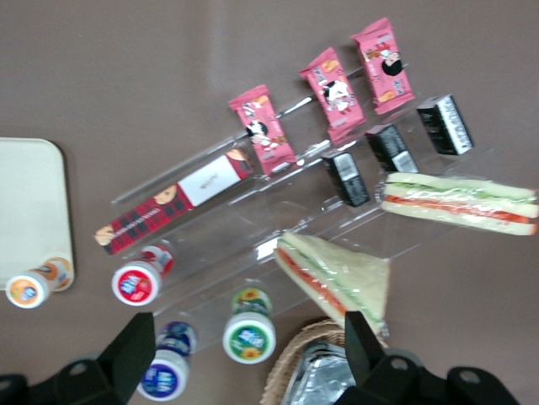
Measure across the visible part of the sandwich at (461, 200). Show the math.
True size ≈ 5.0 cm
Opposite edges: (457, 224), (465, 179)
Size in the image = √((465 − 457)² + (224 − 179)²) = 46 px
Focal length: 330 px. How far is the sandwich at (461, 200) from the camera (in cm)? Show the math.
Depth = focal length × true size / size in the image = 330 × 5.0 / 46 = 35.9 cm
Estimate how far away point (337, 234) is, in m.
0.57
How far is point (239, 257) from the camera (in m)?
0.57
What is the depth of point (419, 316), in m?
0.61
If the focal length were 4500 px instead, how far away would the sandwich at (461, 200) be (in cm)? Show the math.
Depth = focal length × true size / size in the image = 4500 × 5.0 / 46 = 489.1 cm
